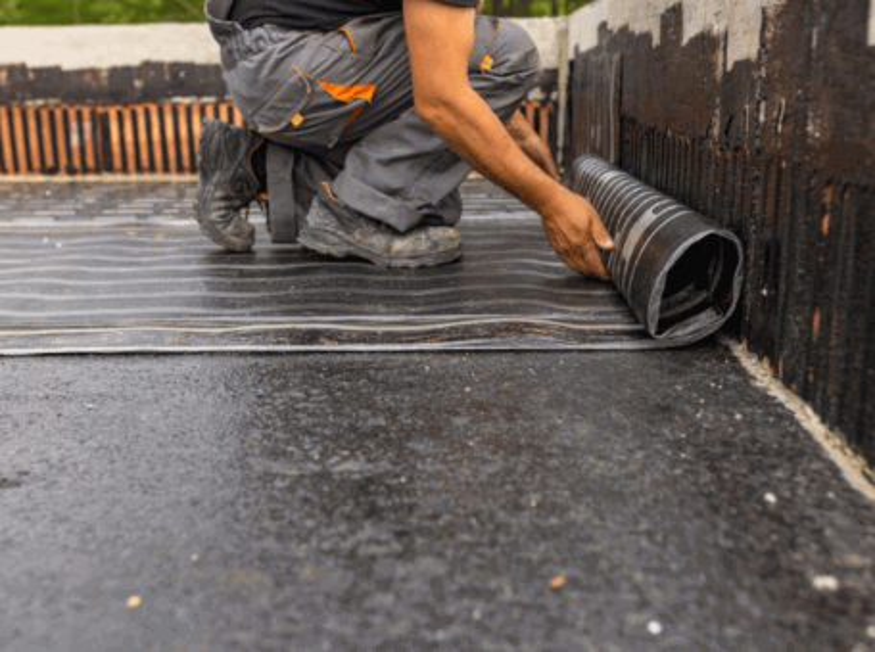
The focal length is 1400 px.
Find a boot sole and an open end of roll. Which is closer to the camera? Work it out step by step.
Boot sole: at (375, 257), depth: about 264.5 cm
Open end of roll: at (699, 284), depth: about 220.4 cm
Compare the depths: 220.4 < 264.5
Answer: open end of roll
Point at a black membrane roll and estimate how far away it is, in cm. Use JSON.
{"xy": [662, 254], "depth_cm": 208.4}
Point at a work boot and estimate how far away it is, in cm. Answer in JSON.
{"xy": [375, 236], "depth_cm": 266.4}
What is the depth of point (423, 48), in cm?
226.9
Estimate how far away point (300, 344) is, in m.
2.12
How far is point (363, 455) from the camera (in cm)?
174.1
